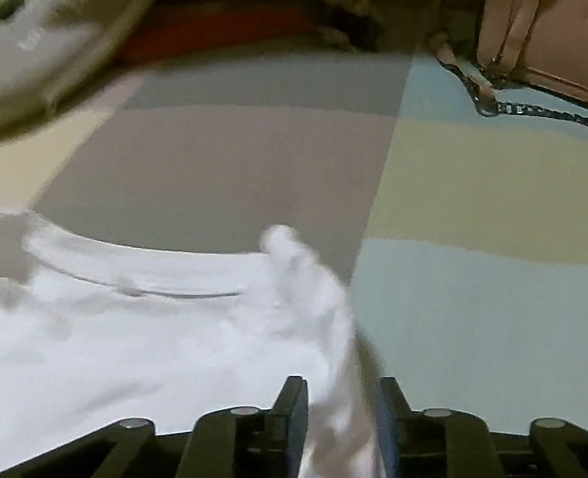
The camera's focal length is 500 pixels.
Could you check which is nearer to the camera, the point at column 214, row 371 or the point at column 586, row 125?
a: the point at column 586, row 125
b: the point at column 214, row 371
b
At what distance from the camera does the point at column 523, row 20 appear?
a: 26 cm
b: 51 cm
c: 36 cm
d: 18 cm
c
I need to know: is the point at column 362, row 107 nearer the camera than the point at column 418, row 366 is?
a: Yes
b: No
b
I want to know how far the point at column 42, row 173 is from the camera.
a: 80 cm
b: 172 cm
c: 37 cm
c
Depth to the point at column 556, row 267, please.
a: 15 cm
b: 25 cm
b
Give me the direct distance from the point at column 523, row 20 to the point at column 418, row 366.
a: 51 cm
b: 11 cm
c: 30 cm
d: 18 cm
c
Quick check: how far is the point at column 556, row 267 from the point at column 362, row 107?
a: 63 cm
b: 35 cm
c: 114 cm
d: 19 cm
d
